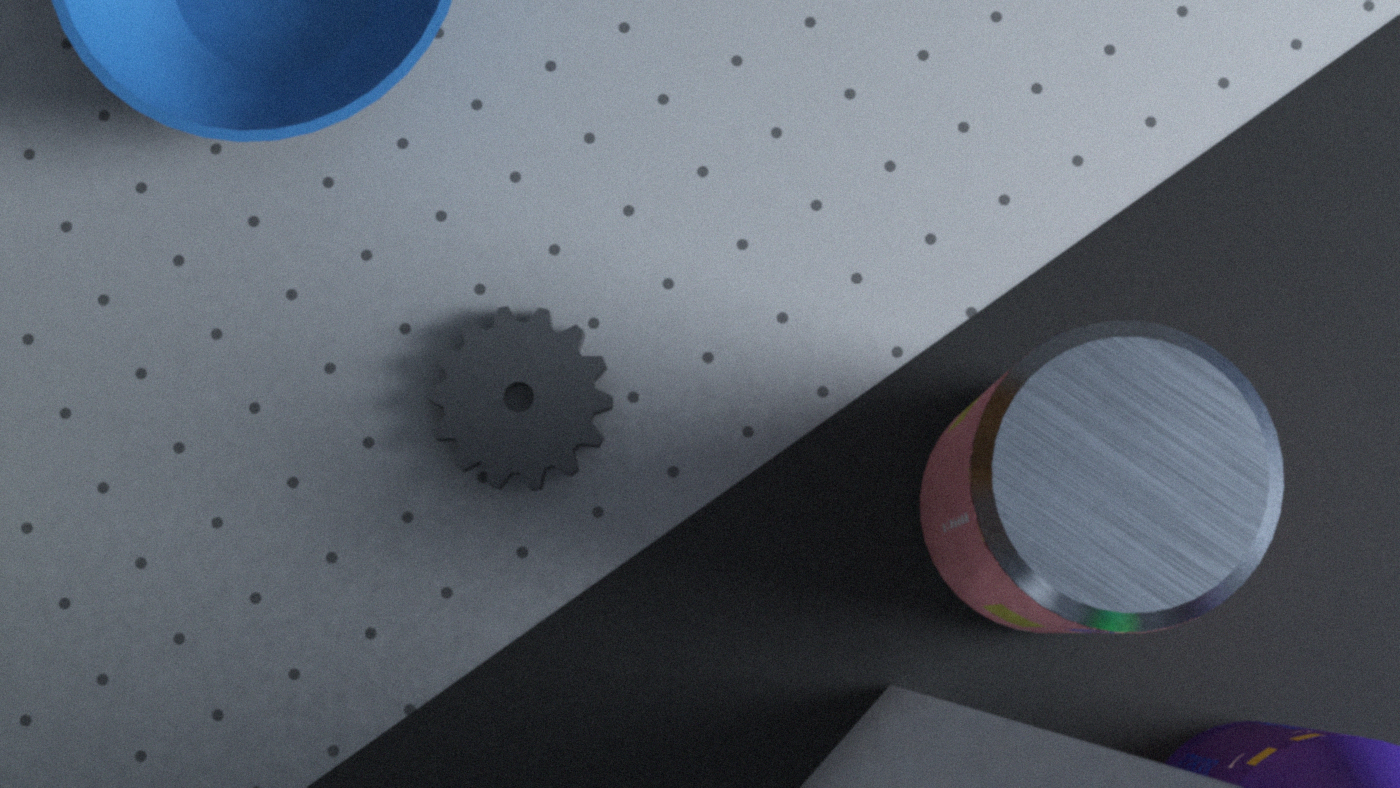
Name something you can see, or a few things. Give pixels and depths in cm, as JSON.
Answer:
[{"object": "can", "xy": [1105, 484], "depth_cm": 45.2}]

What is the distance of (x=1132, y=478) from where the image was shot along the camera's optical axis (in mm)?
452

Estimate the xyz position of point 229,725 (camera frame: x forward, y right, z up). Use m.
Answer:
(0.569, -0.124, -0.087)

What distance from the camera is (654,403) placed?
57.8 centimetres

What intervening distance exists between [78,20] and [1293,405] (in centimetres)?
33.4

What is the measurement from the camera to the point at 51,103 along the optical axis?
588 millimetres

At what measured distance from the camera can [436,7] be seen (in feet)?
1.83

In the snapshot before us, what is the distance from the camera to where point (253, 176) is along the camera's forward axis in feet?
1.92

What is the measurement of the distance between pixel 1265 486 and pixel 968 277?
0.15 metres

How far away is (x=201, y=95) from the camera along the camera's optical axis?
0.57 meters

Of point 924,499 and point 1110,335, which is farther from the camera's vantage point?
point 924,499

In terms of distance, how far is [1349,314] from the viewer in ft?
1.90

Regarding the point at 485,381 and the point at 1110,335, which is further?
the point at 485,381

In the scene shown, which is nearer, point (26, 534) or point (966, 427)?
point (966, 427)

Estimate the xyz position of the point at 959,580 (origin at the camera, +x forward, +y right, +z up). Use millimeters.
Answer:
(537, 64, -46)

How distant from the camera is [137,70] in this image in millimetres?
568

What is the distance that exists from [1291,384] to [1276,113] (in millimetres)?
74

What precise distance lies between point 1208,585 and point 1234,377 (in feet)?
0.14
